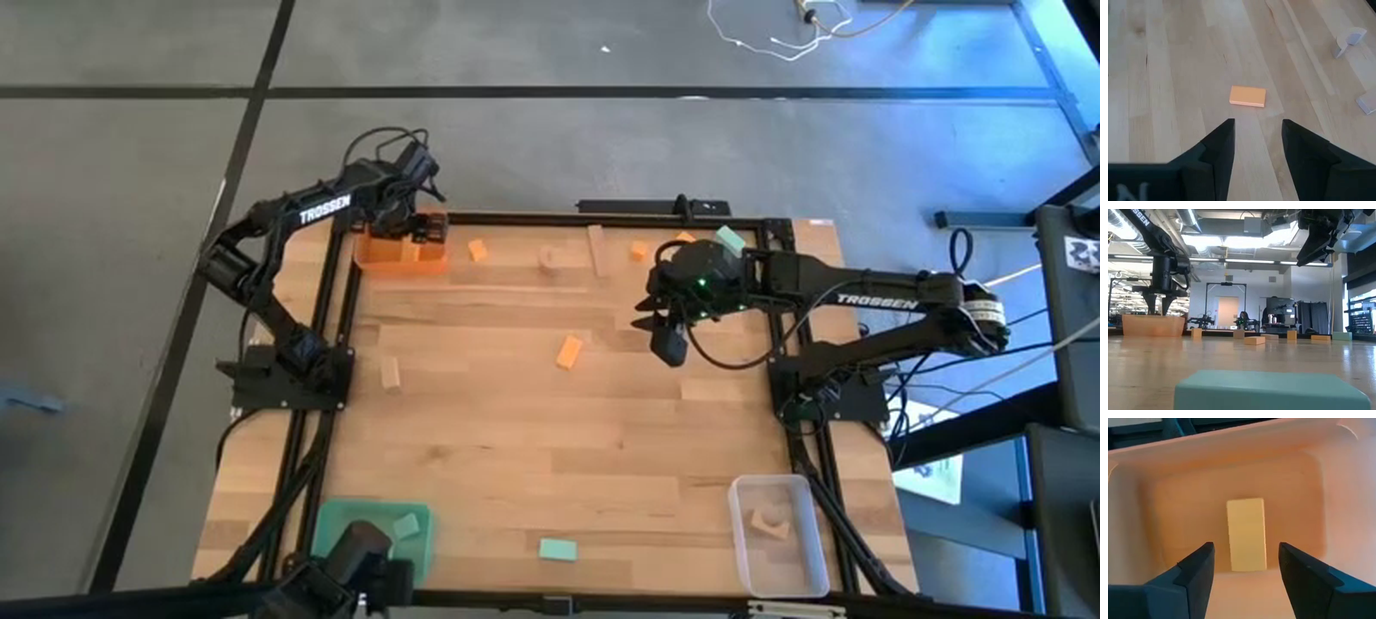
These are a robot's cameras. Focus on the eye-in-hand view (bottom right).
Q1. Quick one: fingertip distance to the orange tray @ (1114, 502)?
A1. Approximately 10.9cm

